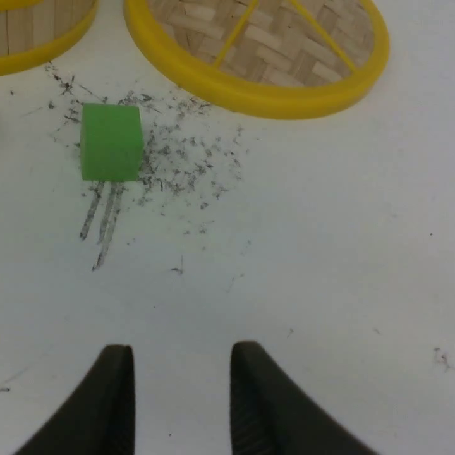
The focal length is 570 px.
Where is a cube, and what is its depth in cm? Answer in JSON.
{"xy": [110, 122], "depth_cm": 34.4}
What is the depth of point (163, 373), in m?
0.297
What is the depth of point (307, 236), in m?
0.364
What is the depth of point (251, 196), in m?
0.375
